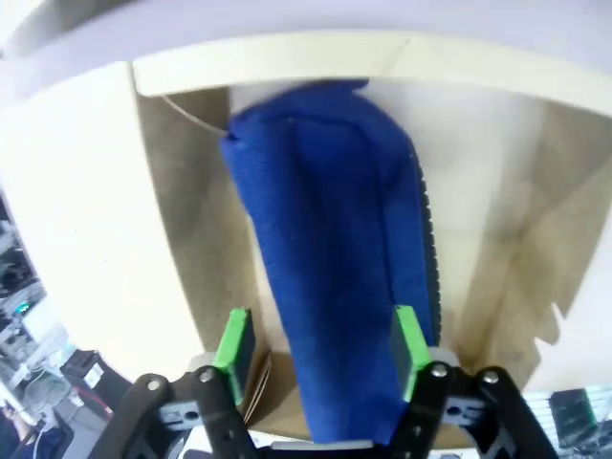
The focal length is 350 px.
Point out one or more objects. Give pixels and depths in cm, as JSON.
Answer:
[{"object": "box floor", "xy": [182, 220], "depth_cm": 15.9}, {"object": "pouch", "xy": [335, 239], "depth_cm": 15.0}]

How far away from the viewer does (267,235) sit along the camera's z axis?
0.427 feet

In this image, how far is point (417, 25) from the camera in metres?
0.149

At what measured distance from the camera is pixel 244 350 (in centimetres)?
12.5

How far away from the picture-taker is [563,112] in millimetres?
129

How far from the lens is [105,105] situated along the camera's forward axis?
120 millimetres

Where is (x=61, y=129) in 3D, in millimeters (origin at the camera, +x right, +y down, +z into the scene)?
(-125, -55, 139)

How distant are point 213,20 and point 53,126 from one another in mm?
108

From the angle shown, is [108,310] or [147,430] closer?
[147,430]

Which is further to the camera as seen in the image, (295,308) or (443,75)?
(295,308)

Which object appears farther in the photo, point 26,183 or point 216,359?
point 26,183

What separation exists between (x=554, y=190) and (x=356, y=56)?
130 mm

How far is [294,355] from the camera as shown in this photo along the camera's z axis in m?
0.154

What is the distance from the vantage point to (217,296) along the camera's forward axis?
7.80 inches

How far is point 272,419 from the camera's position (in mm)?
228

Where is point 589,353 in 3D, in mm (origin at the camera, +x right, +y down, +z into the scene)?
(265, 109, 232)

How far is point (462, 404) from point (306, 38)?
12.1 cm

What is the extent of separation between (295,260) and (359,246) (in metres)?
0.036
